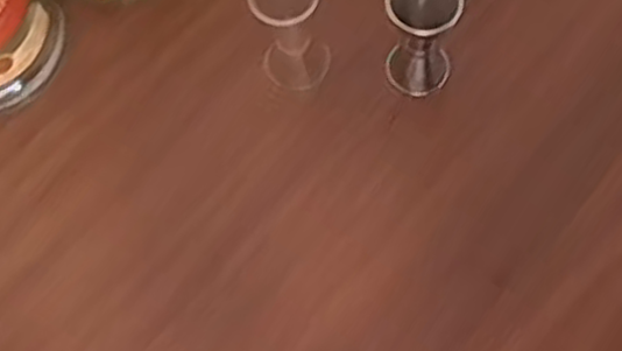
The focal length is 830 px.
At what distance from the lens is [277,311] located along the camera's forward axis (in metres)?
0.500

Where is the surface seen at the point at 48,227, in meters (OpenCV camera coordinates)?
(-0.164, 0.032, 0.532)

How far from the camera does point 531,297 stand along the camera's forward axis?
19.38 inches

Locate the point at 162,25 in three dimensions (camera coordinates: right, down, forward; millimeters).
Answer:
(-101, -103, 564)

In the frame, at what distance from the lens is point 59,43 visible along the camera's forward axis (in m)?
0.559

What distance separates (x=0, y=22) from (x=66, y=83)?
0.278 ft

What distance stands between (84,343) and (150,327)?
0.039m

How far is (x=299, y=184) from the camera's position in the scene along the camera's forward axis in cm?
52.5

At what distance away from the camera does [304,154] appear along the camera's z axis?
53.0 cm

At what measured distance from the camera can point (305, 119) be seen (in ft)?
1.759

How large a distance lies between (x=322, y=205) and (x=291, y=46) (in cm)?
10.2

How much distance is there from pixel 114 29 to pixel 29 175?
0.111 metres

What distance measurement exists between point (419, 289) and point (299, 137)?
0.405ft

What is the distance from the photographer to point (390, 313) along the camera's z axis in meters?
0.489

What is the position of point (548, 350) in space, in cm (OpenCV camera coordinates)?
(13.7, 10.1, 48.0)

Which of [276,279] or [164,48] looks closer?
[276,279]

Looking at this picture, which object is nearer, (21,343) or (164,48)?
(21,343)

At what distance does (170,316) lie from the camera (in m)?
0.509

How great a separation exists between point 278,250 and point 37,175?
164mm

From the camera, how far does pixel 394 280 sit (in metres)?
0.496
